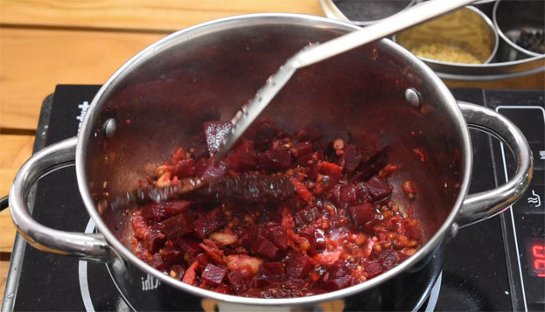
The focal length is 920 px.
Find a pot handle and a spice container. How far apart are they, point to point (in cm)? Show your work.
Pot handle: at (43, 232), depth ≈ 44.9 cm
Spice container: at (453, 38), depth ≈ 69.0 cm
Gap across the image ≈ 27.6 cm
Depth gap = 69.0 − 44.9 = 24.1 cm
Straight-line distance = √(gap across the image² + depth gap²) = √(27.6² + 24.1²) = 36.6 cm
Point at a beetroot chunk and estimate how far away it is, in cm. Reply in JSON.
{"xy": [215, 134], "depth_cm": 58.0}
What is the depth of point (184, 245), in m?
0.54
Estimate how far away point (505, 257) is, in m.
0.55
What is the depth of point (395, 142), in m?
0.57
